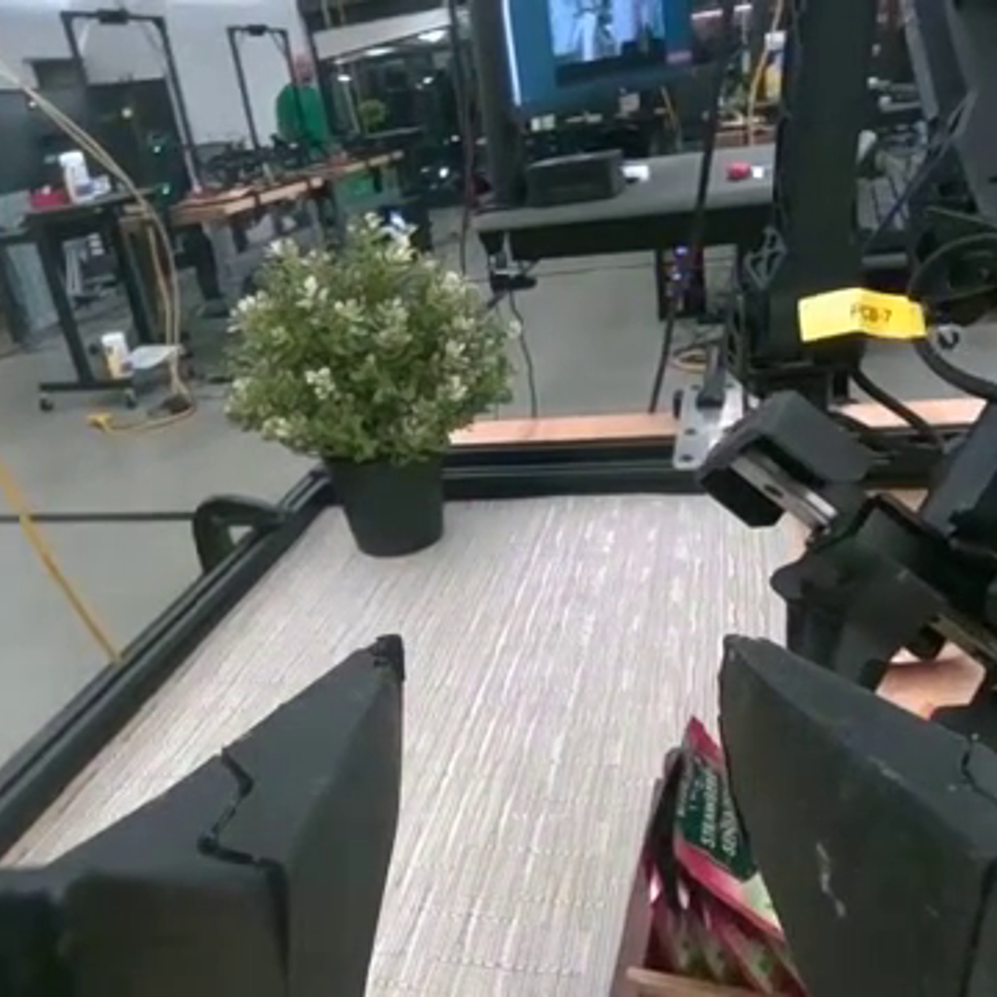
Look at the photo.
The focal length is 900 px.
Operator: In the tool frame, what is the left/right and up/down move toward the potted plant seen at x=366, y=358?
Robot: Move the gripper 72 mm left and 44 mm down.
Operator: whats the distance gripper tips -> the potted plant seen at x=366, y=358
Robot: 441 mm from the fingertips.
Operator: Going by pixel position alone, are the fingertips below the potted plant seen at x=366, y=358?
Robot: Yes.
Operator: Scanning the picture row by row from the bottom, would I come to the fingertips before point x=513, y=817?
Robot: No.
